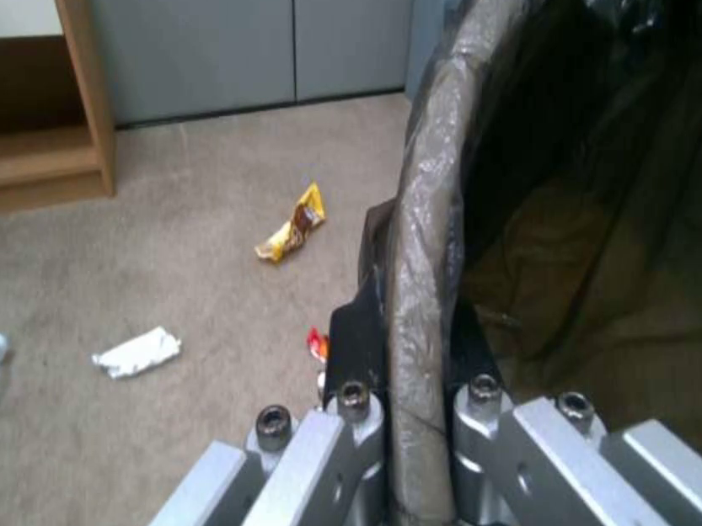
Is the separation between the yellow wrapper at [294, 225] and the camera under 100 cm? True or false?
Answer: true
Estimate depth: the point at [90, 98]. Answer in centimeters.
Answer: 81.9
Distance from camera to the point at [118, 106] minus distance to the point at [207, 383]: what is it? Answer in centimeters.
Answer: 50.3
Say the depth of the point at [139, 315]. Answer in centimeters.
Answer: 66.1
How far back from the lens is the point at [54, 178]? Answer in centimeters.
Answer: 85.7
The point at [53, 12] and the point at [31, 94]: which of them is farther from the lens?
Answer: point at [31, 94]
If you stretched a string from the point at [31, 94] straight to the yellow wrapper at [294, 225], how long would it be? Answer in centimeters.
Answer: 67.3
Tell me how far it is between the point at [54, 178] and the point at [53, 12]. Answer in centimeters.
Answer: 25.3
